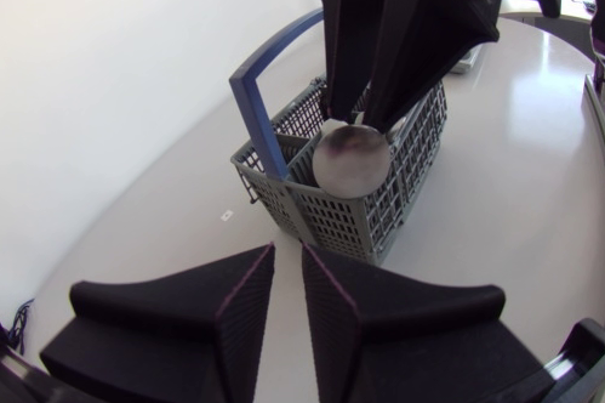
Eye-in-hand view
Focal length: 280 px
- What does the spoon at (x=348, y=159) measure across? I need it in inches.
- Approximately 1.6 in.
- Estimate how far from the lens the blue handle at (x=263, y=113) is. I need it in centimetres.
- Somewhere near 18.8 cm.
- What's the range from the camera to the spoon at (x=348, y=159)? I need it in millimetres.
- Estimated at 130 mm.
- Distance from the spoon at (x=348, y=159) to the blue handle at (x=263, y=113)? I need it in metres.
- My estimate is 0.083 m.
